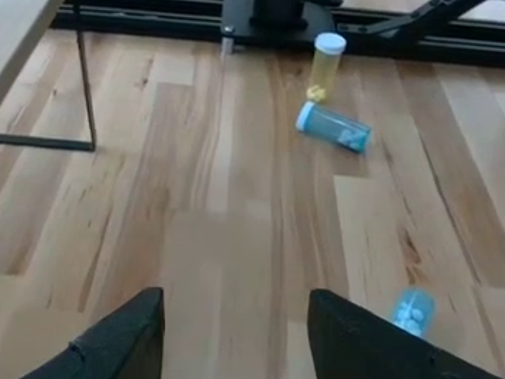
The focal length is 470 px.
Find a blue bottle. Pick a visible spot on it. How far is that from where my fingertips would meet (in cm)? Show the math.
Where the fingertips would meet: at (246, 312), depth ≈ 11.0 cm
Blue bottle: at (415, 310), depth ≈ 29.5 cm
Forward = object depth - fingertip depth = 29.5 - 11.0 = 18.5 cm
Right of the fingertips ≈ 12.5 cm
Down from the fingertips ≈ 3.2 cm
Distance = sqrt(forward^2 + right^2 + down^2) = sqrt(18.5^2 + 12.5^2 + 3.2^2) = 22.6 cm
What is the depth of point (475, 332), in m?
0.30
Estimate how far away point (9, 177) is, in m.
0.37
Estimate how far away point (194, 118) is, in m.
0.43
